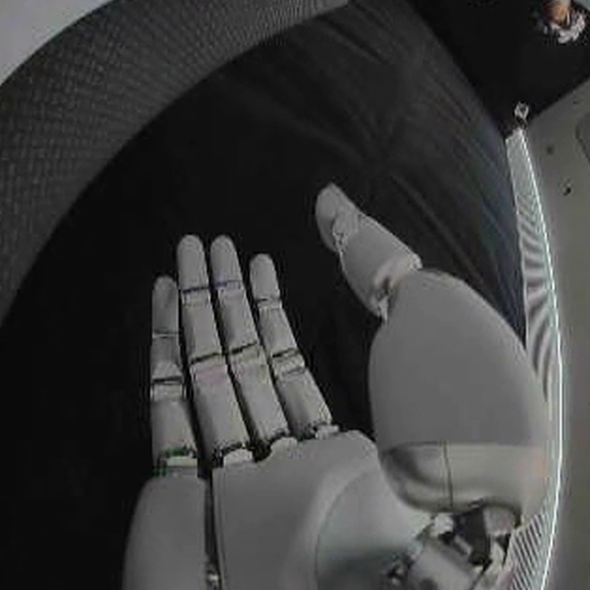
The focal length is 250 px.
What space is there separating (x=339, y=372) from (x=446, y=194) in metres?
0.93

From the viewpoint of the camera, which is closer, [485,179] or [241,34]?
[241,34]

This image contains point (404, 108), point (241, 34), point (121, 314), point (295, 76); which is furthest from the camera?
point (404, 108)

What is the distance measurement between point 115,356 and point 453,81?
2.41m

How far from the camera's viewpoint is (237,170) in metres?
0.63

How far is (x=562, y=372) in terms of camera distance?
0.88 meters

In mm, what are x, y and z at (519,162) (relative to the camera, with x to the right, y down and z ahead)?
(2040, -1008, 1601)

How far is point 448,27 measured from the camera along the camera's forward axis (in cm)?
152.7

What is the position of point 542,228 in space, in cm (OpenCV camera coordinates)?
(179.9, -40.0, 125.0)

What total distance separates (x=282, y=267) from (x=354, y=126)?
556mm

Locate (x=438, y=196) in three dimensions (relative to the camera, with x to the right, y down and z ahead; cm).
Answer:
(65.8, -37.3, 100.9)

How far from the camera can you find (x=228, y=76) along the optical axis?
2.189 ft

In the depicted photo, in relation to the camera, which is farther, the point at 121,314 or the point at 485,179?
the point at 485,179

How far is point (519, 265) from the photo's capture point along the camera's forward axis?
1.33m

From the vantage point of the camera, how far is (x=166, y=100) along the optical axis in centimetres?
24.5

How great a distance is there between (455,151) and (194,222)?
1.44 m

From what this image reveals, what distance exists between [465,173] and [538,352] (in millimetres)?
1022

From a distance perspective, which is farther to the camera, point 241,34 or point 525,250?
point 525,250

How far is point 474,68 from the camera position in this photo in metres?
1.63

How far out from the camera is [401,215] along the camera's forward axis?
2.839 feet

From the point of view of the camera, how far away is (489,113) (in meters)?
1.78

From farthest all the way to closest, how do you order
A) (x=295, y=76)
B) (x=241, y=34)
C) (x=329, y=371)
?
(x=295, y=76) > (x=329, y=371) > (x=241, y=34)

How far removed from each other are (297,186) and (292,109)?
23.9cm
